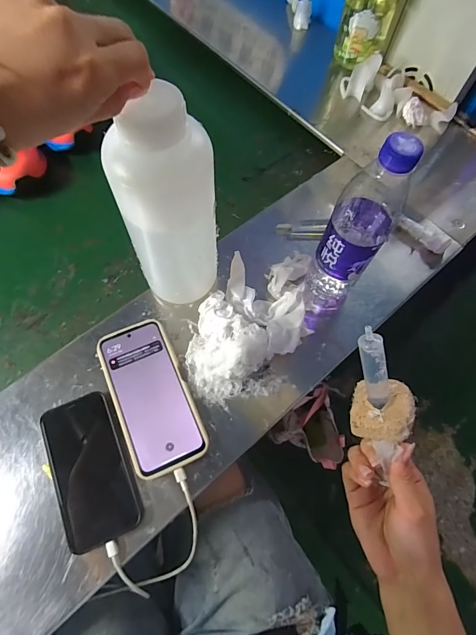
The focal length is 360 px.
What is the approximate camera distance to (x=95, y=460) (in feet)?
1.244

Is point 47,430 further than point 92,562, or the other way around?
point 47,430

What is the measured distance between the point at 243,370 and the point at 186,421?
0.280 feet

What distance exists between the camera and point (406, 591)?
0.300 metres

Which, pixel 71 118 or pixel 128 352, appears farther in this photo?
pixel 128 352

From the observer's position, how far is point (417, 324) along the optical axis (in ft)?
4.038

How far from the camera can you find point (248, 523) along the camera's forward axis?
17.30 inches

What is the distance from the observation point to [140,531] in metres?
0.366

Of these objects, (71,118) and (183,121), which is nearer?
(71,118)

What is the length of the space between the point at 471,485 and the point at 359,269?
104.2 cm

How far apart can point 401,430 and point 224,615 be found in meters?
0.324

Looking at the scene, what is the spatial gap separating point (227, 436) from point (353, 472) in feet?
0.484

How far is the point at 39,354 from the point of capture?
0.466 metres

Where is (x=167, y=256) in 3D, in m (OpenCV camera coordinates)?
(-0.077, -0.066, 0.389)

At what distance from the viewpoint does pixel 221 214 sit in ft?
1.849

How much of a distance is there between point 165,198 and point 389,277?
337 mm

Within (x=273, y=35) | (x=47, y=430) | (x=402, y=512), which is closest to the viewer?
(x=402, y=512)

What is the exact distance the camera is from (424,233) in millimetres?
507

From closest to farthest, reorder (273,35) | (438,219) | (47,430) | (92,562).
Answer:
1. (92,562)
2. (47,430)
3. (438,219)
4. (273,35)

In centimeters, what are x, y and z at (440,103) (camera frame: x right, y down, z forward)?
(35.8, -37.8, 63.1)

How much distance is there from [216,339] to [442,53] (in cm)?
62.1

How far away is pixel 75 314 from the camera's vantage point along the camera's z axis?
49.0cm

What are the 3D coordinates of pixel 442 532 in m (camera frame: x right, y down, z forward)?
(0.593, 0.624, 1.035)
